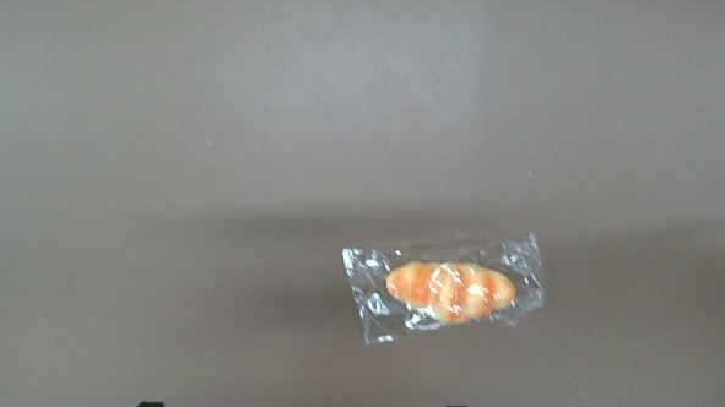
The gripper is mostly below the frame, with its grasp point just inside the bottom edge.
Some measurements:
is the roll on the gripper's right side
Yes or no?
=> Yes.
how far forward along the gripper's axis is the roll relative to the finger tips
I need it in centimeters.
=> 31.3 centimetres.
